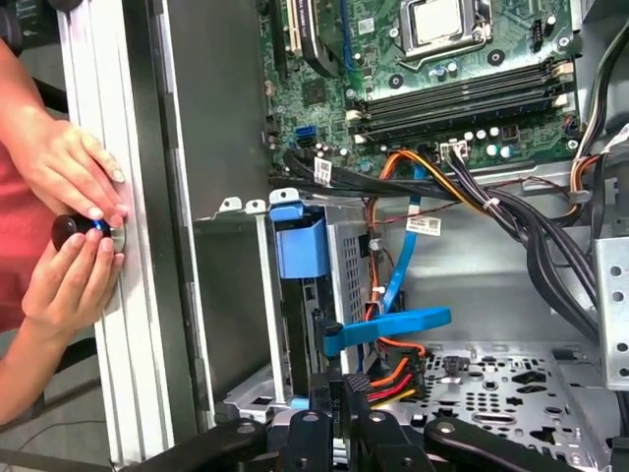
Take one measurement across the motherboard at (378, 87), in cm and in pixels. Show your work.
Actual size ≈ 24.6 cm
Edge pixels: (265, 87), (575, 87)
Size in pixels = 575 - 265 = 310 px
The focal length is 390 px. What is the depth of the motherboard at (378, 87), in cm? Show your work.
Depth = focal length * actual size / size in pixels = 390 * 24.6 / 310 = 30.9 cm
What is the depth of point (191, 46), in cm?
24.6
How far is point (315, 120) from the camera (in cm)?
35.0
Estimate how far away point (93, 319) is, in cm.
48.0
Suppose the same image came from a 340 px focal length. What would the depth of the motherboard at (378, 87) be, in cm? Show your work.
Depth = focal length * actual size / size in pixels = 340 * 24.6 / 310 = 27.0 cm
